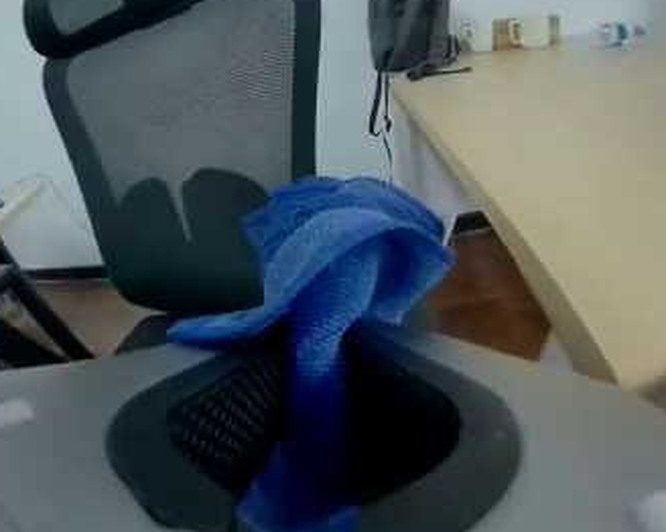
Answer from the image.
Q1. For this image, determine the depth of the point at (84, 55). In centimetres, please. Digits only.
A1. 26.7

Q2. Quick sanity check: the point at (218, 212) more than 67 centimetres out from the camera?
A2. no

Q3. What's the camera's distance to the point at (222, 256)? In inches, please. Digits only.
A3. 17.2

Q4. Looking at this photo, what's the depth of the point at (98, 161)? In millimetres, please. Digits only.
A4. 367

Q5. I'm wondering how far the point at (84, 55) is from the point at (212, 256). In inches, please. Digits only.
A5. 13.1

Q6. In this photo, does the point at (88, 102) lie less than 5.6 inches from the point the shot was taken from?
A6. no

